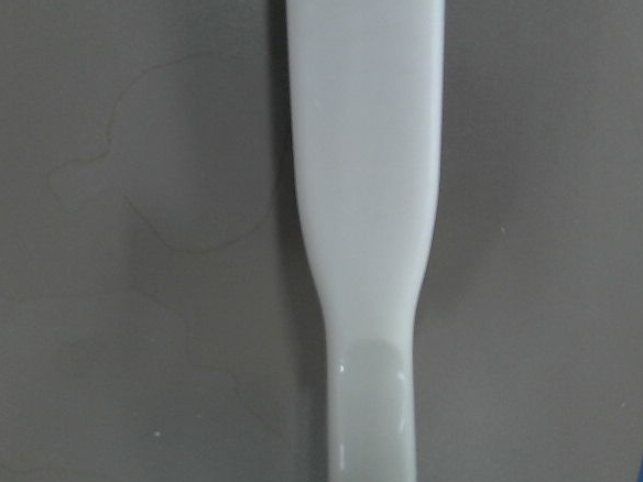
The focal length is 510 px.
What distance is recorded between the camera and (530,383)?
0.204 meters

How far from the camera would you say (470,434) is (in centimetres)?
20.7

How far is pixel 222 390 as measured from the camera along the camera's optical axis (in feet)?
0.648

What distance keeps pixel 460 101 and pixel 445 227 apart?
4.6 cm

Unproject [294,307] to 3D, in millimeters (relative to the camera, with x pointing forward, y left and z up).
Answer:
(193, 10, -25)

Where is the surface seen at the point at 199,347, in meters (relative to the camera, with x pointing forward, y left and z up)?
(0.194, 0.046, -0.040)

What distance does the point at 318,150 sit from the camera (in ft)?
0.428

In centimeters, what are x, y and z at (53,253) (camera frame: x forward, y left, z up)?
(18.4, 9.6, -0.5)

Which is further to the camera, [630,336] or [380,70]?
[630,336]

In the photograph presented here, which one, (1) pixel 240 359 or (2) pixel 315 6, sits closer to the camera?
(2) pixel 315 6

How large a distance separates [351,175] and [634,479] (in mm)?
193

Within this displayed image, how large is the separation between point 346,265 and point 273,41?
0.290 ft

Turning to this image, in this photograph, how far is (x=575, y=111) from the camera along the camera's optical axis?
18.4 cm

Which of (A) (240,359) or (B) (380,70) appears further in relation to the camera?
(A) (240,359)

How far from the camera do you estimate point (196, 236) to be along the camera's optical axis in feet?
0.608

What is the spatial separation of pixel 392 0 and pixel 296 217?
0.276 feet

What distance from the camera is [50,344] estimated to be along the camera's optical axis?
0.190 meters

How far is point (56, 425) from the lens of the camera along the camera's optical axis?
0.645 feet

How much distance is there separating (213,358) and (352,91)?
0.118 metres

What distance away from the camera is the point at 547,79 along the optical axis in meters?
0.181
